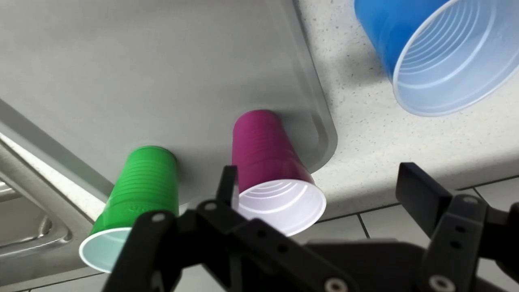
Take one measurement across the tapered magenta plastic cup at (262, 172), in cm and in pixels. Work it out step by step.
Physical size ≈ 13.4 cm
Edges: (234, 124), (298, 232)
Size in pixels = √((298 - 234)² + (232 - 124)²) = 126 px
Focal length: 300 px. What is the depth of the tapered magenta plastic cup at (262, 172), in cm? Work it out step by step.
Depth = focal length · physical size / size in pixels = 300 · 13.4 / 126 = 31.9 cm
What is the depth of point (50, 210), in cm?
40.3
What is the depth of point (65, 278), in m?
0.526
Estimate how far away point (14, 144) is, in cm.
32.3
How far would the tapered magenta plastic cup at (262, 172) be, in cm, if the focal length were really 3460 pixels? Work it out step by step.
Depth = focal length · physical size / size in pixels = 3460 · 13.4 / 126 = 368.0 cm
